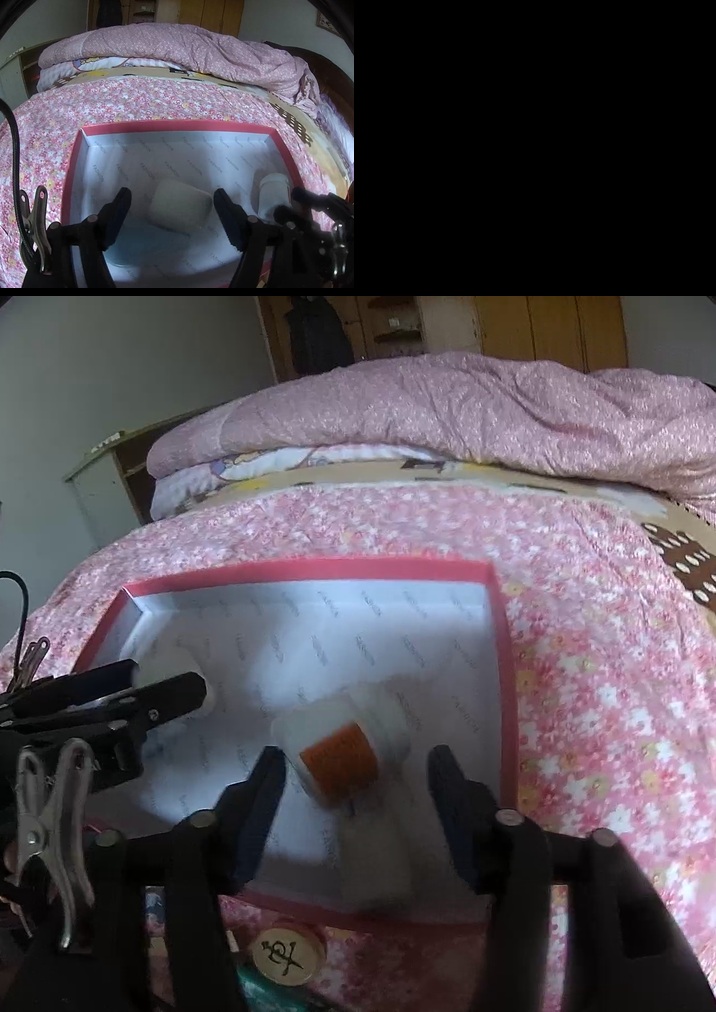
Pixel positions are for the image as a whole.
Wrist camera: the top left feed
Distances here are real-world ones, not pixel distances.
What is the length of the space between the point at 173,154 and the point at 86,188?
10.6cm

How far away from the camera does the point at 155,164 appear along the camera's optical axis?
15.4cm

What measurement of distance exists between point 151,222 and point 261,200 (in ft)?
0.404

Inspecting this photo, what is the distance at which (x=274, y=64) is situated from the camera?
1.528 feet

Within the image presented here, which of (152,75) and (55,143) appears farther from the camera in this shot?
(152,75)

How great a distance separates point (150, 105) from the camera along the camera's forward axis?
0.860 ft

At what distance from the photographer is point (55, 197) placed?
102 mm

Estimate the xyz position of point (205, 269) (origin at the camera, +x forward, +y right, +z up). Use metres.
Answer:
(0.094, 0.030, -0.119)

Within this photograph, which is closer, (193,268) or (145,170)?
(193,268)

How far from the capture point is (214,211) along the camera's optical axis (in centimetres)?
13.3

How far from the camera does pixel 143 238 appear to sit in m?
0.105

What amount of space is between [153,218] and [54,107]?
1.035 feet

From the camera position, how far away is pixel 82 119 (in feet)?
0.671

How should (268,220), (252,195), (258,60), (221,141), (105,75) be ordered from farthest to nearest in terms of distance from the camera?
(258,60)
(105,75)
(221,141)
(252,195)
(268,220)

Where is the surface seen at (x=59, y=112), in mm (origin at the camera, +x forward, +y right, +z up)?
(212, -237, 69)

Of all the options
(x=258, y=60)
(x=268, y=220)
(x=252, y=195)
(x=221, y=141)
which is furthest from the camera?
(x=258, y=60)

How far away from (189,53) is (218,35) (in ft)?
0.643

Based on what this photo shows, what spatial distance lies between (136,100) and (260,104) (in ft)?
1.289

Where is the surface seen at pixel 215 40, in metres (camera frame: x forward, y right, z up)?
(0.532, 0.190, 0.495)

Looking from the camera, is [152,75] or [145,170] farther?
[152,75]

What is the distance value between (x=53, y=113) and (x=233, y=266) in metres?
0.385

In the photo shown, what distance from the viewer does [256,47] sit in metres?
0.510

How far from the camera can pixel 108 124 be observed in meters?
0.138
